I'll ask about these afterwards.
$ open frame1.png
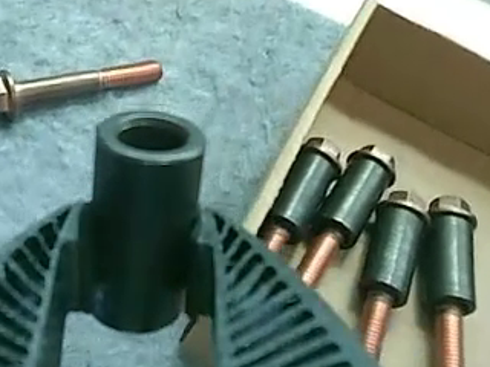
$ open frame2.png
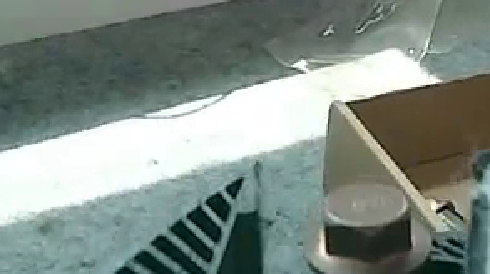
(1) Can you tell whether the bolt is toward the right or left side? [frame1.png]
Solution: Left.
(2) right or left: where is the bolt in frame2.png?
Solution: Right.
